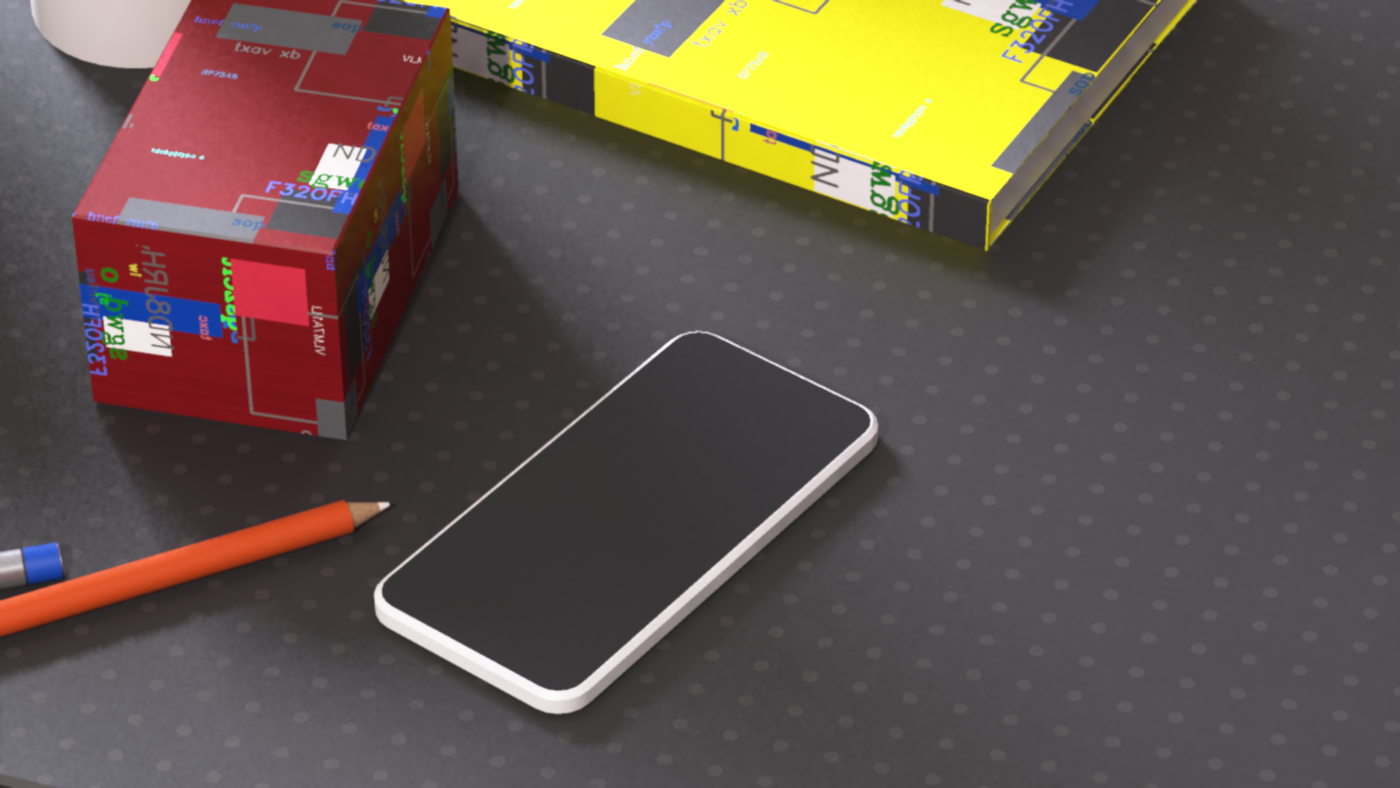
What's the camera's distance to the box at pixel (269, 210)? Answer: Approximately 1.27 m
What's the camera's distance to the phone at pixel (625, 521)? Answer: Approximately 1.27 m
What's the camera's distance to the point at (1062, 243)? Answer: Approximately 1.38 m
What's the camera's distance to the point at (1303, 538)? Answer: Approximately 1.27 m
